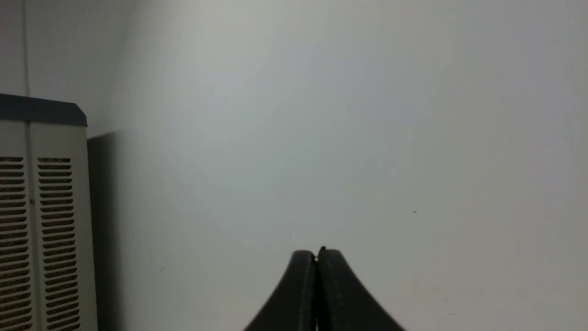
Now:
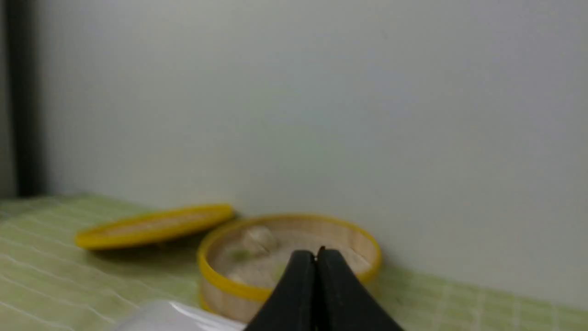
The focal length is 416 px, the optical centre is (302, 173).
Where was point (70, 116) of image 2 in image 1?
[156, 304]
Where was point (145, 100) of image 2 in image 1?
[222, 289]
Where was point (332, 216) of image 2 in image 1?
out of view
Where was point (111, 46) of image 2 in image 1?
[194, 243]
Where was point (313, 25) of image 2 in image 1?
[364, 221]
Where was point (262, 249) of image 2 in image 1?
out of view
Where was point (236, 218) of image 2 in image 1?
out of view
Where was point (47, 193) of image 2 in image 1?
out of view
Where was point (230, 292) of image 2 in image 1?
out of view
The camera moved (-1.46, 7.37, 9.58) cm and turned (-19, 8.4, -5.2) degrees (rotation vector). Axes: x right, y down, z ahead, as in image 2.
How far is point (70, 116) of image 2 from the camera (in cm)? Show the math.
Match in image 1: (156, 304)
Lens distortion: small
Without the rotation = (156, 304) rotated by (19, -8.4, 5.2) degrees = (86, 149)
Parallax in y = 149 − 116 = 33 px
Pixels from centre = 149 − 173 = -24 px
Depth = (focal length × move down − pixels from centre × move ahead) / parallax = (416 × 7.37 − (-24) × 9.58) / 33 = (3065.92 − (-229.92)) / 33 = 3295.84 / 33 = 99.9 cm
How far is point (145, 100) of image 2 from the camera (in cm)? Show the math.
Match in image 1: (222, 289)
Lens distortion: small
Without the rotation = (222, 289) rotated by (19, -8.4, 5.2) degrees = (156, 139)
Parallax in y = 139 − 100 = 39 px
Pixels from centre = 139 − 173 = -34 px
Depth = (focal length × move down − pixels from centre × move ahead) / parallax = (416 × 7.37 − (-34) × 9.58) / 39 = (3065.92 − (-325.72)) / 39 = 3391.64 / 39 = 87.0 cm
